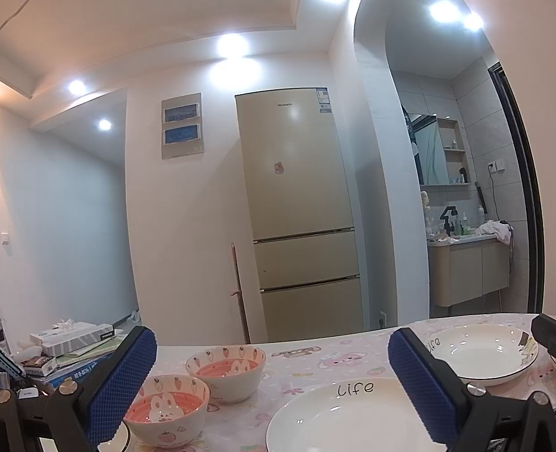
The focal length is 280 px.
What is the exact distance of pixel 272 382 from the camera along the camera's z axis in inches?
15.62

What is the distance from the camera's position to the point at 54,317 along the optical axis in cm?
193.4

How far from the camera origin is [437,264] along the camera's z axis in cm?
153.8

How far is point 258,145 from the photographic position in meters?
1.397

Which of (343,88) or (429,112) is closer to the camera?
(343,88)

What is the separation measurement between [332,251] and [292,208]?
0.967ft

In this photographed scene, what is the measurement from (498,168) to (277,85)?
6.344 feet

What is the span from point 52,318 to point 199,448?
2.760 m

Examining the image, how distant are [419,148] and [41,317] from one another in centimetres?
366.5

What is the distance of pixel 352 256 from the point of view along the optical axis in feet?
4.536

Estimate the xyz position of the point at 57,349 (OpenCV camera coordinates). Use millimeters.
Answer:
(-440, 237, 376)

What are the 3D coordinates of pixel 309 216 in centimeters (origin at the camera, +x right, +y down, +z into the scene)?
(15.8, -5.0, 138.4)

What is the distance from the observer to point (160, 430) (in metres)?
0.205

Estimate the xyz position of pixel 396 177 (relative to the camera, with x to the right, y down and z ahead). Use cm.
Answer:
(69.6, -29.7, 150.7)

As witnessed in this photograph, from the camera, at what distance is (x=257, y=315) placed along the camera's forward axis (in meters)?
1.650

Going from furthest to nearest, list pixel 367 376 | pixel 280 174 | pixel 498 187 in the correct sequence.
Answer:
1. pixel 498 187
2. pixel 280 174
3. pixel 367 376

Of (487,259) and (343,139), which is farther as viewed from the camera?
(343,139)

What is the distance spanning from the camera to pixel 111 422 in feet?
0.191

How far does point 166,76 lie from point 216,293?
5.860 ft

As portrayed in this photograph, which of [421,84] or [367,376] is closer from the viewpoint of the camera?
[367,376]

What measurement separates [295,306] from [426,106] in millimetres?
2053

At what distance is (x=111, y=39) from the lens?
1.402 meters

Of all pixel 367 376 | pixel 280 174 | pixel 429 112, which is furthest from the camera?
pixel 429 112
